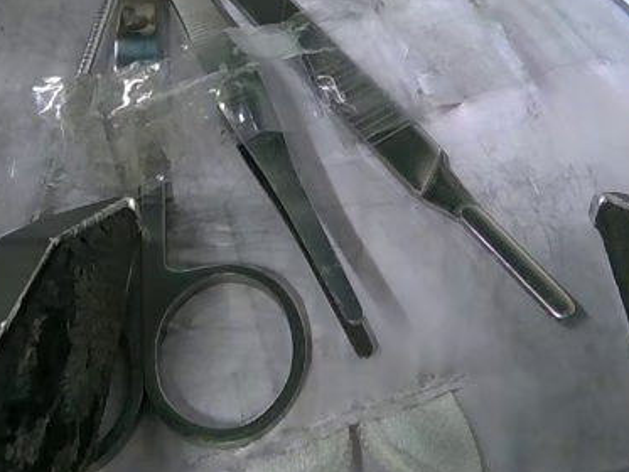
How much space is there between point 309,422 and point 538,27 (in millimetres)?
88

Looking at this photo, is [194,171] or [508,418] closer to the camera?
[508,418]

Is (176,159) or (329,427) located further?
(176,159)

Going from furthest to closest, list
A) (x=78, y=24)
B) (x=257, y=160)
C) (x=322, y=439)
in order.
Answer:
(x=78, y=24)
(x=257, y=160)
(x=322, y=439)

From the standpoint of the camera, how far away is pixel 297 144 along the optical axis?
114mm

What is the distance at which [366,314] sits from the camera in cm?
9.6

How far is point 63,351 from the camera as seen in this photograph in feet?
0.242

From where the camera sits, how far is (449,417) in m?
0.087

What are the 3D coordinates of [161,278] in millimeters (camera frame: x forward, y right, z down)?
(99, -23, 6)

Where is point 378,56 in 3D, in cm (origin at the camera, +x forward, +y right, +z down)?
(12.5, 1.2, -3.5)

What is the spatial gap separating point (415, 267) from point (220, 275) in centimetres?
2.9

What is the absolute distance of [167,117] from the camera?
0.393 ft

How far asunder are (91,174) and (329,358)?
53mm

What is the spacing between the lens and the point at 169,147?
0.379ft

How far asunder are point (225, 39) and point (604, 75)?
72mm

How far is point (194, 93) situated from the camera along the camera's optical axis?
4.83 inches

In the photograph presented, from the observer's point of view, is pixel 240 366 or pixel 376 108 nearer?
pixel 240 366

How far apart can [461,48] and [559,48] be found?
18 millimetres

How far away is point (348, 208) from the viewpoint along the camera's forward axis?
0.107m

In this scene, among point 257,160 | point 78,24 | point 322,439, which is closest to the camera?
point 322,439

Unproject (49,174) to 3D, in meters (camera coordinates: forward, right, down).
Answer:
(0.113, -0.046, -0.011)

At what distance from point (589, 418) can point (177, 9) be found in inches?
4.24

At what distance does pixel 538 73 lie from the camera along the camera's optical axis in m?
0.119
